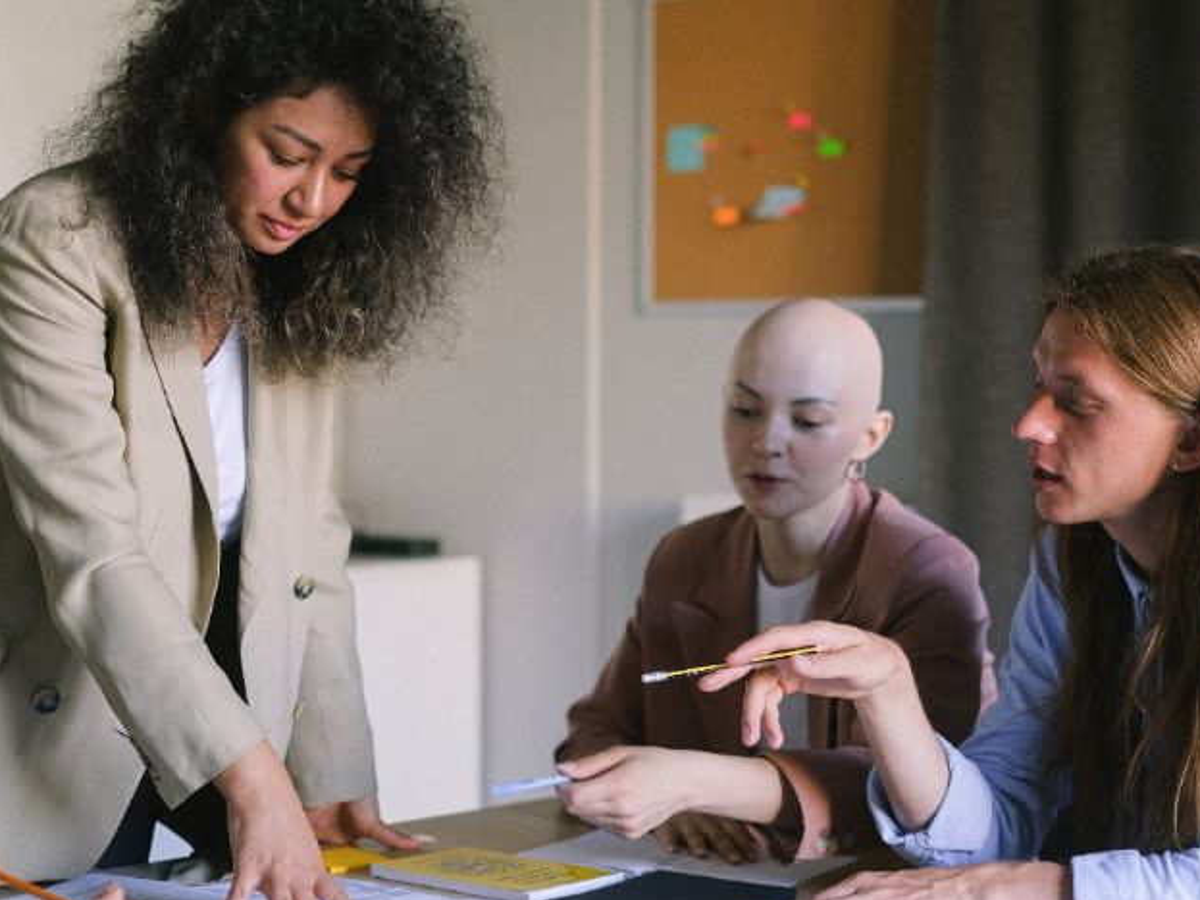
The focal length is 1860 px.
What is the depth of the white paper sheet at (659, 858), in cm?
175.7
